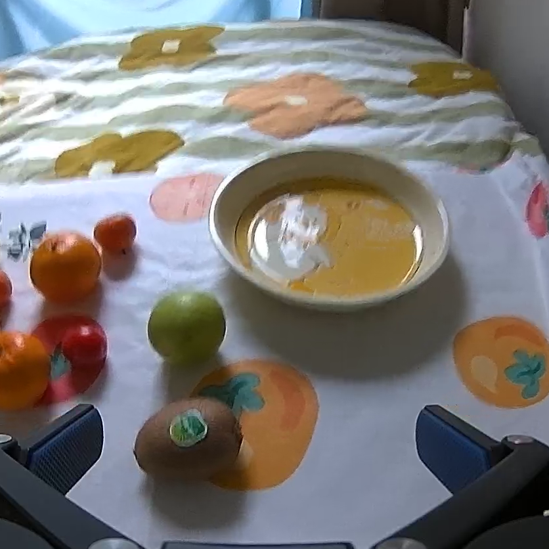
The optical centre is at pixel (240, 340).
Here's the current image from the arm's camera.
Input: With axes x right, y down, z forward, give the vector in cm that goes from the camera to the brown kiwi.
Output: [-3.6, 8.5, 27.3]
Input: Using a camera-centered coordinate system with x right, y down, z forward, where is the green apple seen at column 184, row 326, in cm?
Output: [-4.5, 2.2, 31.6]
